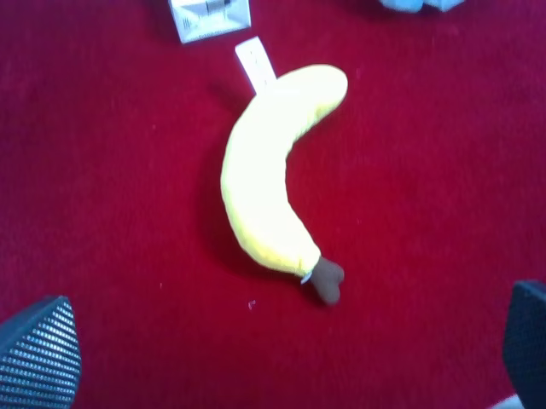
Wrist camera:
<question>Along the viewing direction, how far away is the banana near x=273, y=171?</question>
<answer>362mm</answer>
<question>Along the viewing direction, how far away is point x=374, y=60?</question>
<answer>448mm</answer>
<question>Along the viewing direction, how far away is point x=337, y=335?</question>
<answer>347mm</answer>
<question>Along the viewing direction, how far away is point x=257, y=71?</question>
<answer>400mm</answer>
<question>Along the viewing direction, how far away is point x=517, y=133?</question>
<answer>416mm</answer>
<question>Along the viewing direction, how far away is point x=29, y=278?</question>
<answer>366mm</answer>
